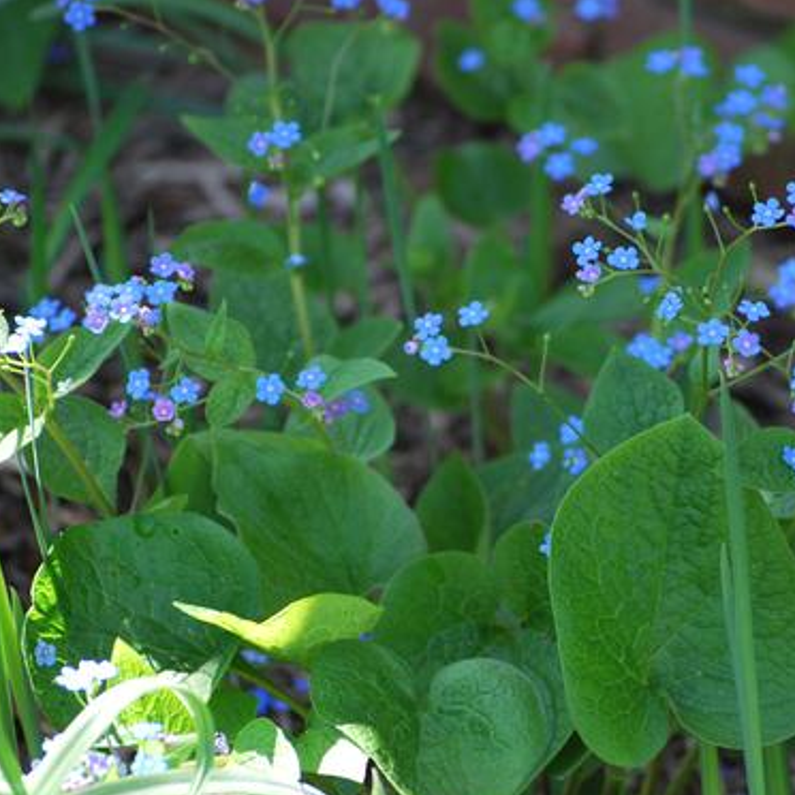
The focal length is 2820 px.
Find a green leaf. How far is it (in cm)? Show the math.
Pixel: (669, 601)
Edge pixels: (631, 443), (712, 742)
Apparent size = sqrt((712 - 631)^2 + (742 - 443)^2) = 310 px
Actual size ≈ 10.6 cm
Distance = focal length * actual size / apparent size = 2820 * 10.6 / 310 = 96.4 cm
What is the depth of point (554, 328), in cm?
123.9
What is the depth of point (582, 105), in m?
1.319
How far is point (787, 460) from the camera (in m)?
0.962
